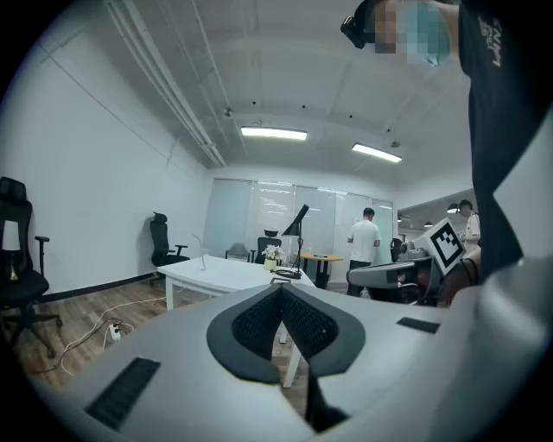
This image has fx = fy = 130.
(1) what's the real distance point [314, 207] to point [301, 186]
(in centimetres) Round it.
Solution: 61 cm
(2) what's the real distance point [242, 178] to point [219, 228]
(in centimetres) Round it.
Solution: 140 cm
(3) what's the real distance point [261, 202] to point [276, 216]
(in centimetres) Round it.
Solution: 50 cm
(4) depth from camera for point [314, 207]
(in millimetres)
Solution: 3156 mm
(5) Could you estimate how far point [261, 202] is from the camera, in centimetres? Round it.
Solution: 317 cm
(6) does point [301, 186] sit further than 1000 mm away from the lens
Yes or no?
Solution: yes
